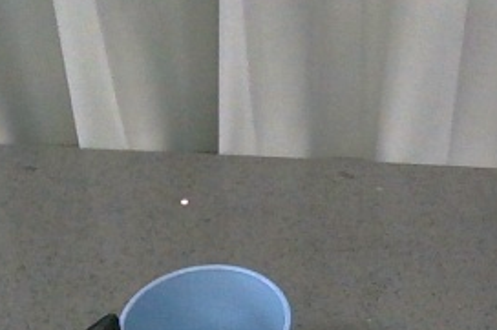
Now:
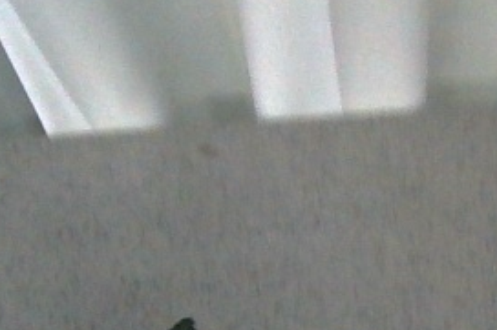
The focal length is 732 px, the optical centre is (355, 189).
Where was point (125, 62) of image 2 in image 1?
[298, 102]
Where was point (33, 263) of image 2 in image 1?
[209, 228]
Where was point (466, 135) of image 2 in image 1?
out of view
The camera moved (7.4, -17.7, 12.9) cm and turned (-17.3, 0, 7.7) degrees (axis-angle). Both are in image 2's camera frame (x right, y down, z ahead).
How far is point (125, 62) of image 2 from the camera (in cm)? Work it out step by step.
Match in image 1: (298, 102)
Lens distortion: small
Without the rotation = (298, 102) rotated by (17.3, 0, -7.7) degrees = (265, -128)
Disparity in y = -128 − 62 = -190 px
Pixels from centre = -128 − 189 = -317 px
Depth = (focal length × move down − pixels from centre × move ahead) / disparity = (732 × (-17.7) − (-317) × 12.9) / (-190) = (-12956.4 − (-4089.3)) / (-190) = -8867.1 / (-190) = 46.7 cm
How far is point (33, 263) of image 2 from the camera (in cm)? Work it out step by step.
Match in image 1: (209, 228)
Lens distortion: small
Without the rotation = (209, 228) rotated by (17.3, 0, -7.7) degrees = (197, 24)
Disparity in y = 24 − 263 = -239 px
Pixels from centre = 24 − 189 = -165 px
Depth = (focal length × move down − pixels from centre × move ahead) / disparity = (732 × (-17.7) − (-165) × 12.9) / (-239) = (-12956.4 − (-2128.5)) / (-239) = -10827.9 / (-239) = 45.3 cm
